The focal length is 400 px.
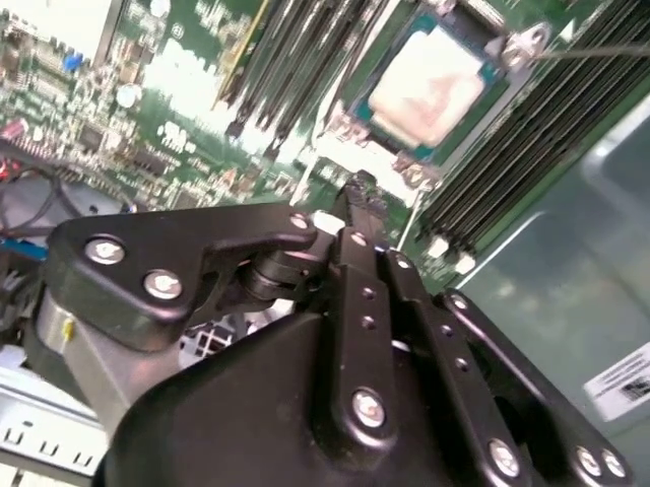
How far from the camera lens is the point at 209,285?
98mm

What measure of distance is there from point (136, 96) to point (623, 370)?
240 millimetres

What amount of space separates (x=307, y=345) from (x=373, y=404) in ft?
0.06

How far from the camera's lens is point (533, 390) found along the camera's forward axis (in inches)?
3.78

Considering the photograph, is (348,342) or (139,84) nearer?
(348,342)

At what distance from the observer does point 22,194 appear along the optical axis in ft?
0.74

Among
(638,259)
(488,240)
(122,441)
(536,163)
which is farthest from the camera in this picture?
(488,240)

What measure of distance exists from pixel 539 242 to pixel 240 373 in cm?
19.4

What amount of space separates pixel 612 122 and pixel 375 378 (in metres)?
0.21

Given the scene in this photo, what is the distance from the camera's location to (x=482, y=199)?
0.729ft

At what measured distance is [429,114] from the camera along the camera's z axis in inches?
7.58

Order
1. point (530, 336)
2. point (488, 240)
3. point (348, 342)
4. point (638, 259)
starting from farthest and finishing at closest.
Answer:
point (488, 240) → point (530, 336) → point (638, 259) → point (348, 342)

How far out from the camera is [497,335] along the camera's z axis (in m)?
0.11

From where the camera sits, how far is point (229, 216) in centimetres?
10.0

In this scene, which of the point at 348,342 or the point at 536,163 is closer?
the point at 348,342

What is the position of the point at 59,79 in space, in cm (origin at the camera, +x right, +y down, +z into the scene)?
(-13.0, -8.0, 19.6)

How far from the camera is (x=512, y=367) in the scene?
0.10 meters

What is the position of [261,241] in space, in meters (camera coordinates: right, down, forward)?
(-0.015, 0.000, 0.099)

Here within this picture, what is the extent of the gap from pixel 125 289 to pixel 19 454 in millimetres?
243

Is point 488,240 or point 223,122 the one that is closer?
point 223,122

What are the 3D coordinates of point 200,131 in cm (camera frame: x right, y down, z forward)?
(-6.4, -5.7, 20.9)

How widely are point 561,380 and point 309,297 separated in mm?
120

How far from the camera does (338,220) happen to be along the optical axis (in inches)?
5.64
